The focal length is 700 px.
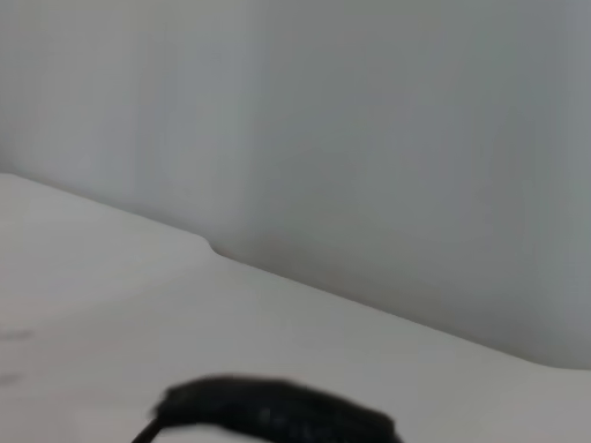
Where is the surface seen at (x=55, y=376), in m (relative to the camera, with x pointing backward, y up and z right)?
(-0.455, -0.102, -0.157)

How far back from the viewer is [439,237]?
54.4 cm

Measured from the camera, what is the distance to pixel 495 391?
1.452 ft

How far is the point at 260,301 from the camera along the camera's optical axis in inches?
22.28

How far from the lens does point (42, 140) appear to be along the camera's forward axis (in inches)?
34.17

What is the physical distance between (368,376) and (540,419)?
106 millimetres

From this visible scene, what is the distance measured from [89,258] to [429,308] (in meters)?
0.315

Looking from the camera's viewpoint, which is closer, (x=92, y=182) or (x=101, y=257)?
(x=101, y=257)

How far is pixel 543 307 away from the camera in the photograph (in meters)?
0.503

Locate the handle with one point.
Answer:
(299,425)

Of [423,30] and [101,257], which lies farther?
[101,257]

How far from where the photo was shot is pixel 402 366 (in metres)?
0.470

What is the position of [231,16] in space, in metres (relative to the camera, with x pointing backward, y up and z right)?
(-0.614, 0.178, -0.056)

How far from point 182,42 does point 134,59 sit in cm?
7.7

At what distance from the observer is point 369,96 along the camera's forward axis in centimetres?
55.0

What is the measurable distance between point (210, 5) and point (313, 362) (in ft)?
1.108

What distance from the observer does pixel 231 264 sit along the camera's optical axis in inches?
25.30

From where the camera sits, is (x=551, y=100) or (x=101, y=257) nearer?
(x=551, y=100)
